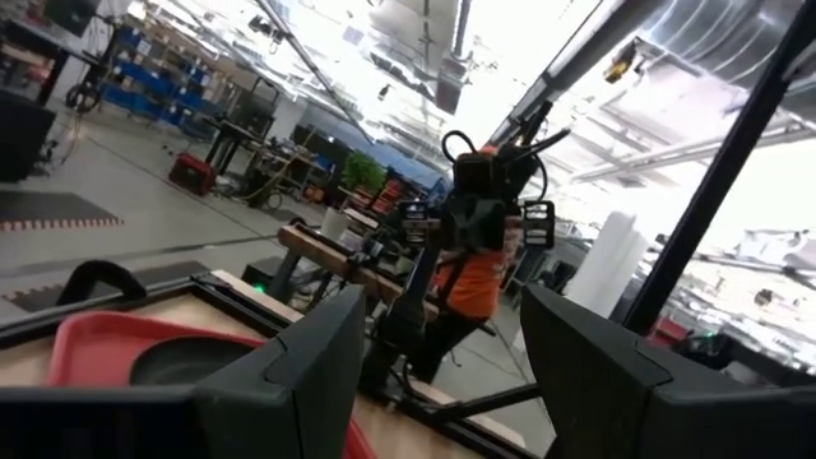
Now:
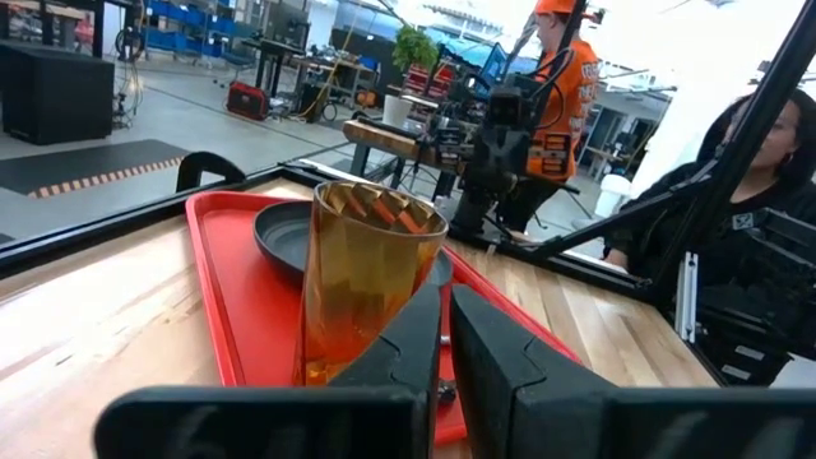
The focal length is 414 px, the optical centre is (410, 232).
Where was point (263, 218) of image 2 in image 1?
[147, 355]
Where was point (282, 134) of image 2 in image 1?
[218, 213]
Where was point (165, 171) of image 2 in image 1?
[73, 231]
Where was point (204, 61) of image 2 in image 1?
[159, 126]
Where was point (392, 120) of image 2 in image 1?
[329, 231]
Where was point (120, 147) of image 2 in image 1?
[31, 195]
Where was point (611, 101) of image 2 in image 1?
hidden
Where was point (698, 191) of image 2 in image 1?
hidden
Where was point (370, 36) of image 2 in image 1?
[331, 138]
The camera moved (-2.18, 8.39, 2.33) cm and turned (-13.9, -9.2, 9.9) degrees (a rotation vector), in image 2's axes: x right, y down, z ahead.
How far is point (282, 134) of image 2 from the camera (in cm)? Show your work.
Same point in image 1: (218, 213)
Lens distortion: small
Without the rotation = (218, 213) rotated by (13.9, 9.2, -9.9) degrees = (280, 141)
Disparity in y = 141 - 134 = 7 px, too small to triangulate
Estimated depth ~ 496.3 cm
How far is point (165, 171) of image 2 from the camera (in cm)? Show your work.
Same point in image 1: (73, 231)
Lens distortion: small
Without the rotation = (73, 231) rotated by (13.9, 9.2, -9.9) degrees = (164, 183)
Disparity in y = 183 - 171 = 12 px
Pixels from centre = 183 - 232 = -49 px
Depth = (focal length * move down - pixels from centre * move ahead) / disparity = (414 * 8.39 - (-49) * 2.33) / 12 = (3473.46 - (-114.17)) / 12 = 3587.63 / 12 = 299.0 cm
